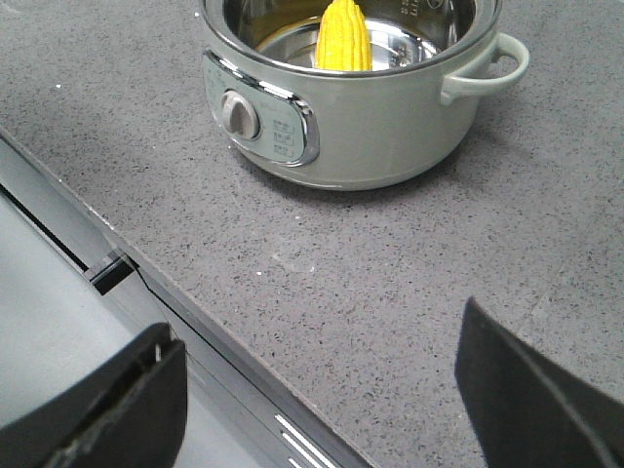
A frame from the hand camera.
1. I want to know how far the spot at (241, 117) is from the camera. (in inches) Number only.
14
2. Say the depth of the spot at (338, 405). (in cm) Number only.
32
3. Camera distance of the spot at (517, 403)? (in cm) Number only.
9
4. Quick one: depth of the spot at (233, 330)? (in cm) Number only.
35
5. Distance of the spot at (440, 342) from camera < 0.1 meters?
No
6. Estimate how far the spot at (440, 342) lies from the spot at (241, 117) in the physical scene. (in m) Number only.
0.22
